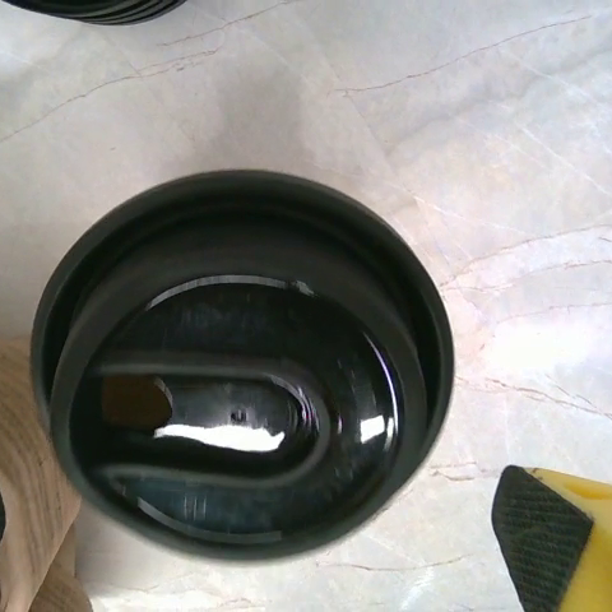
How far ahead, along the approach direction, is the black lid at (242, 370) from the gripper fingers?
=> 8 millimeters
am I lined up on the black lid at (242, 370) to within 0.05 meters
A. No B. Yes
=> B. Yes
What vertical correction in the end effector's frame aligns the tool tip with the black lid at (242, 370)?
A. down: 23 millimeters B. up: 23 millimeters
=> B. up: 23 millimeters
